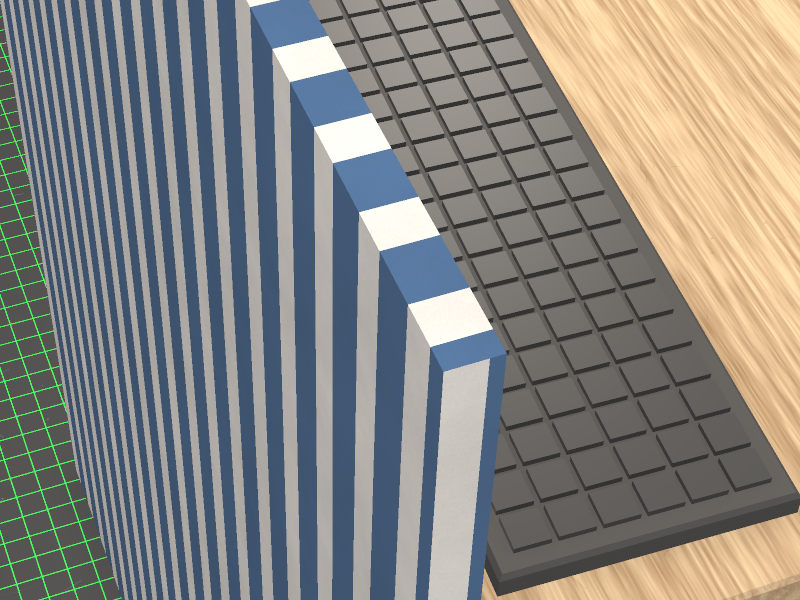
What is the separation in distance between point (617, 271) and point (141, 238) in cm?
30.0

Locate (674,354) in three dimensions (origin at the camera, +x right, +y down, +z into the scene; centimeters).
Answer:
(11.6, 2.3, 81.9)

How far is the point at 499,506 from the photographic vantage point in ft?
2.505

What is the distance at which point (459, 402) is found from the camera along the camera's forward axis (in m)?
0.574

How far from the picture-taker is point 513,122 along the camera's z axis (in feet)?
3.004

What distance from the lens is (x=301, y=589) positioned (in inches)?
33.99

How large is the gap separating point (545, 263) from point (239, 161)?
0.166m

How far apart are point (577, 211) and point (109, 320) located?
469 millimetres

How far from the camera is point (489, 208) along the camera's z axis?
2.869ft

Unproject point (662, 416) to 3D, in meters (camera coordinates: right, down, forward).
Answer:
(0.108, 0.048, 0.796)

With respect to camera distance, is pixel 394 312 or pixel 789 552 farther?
pixel 789 552

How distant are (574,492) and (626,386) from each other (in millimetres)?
61

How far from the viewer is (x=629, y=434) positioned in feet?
2.591

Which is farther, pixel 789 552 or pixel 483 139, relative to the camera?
pixel 483 139

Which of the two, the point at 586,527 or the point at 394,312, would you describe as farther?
the point at 586,527

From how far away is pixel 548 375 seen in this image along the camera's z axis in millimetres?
809

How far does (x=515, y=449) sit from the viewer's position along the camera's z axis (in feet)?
2.577

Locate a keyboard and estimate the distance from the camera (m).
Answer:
(561, 301), 0.837 m
